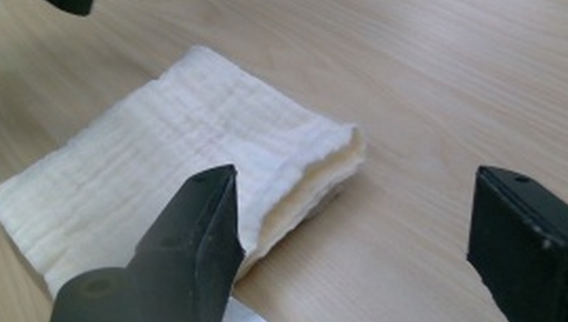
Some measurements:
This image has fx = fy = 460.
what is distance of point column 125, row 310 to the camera Roughly 63 millimetres.
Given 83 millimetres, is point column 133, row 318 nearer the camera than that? Yep.
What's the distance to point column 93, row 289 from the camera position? Roughly 68 millimetres.
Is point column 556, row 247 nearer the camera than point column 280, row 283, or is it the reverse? Point column 556, row 247.
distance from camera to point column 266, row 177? Roughly 217 millimetres.
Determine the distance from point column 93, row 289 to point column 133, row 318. Roughly 10 millimetres.
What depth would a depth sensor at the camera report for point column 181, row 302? Roughly 72 millimetres.
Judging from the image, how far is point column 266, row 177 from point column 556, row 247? Roughly 158 millimetres.
